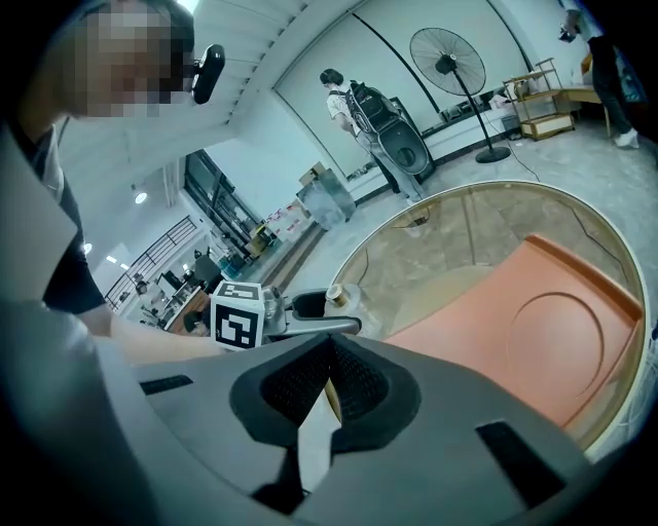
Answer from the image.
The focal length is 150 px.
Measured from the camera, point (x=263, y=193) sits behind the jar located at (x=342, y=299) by 3.20 meters.
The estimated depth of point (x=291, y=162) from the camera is 2.63 meters.
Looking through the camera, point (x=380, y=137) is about 0.99 meters away.
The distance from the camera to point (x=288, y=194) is 3.18 meters.
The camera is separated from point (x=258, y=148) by 2.61 meters.
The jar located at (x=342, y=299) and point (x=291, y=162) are 3.15 meters apart.
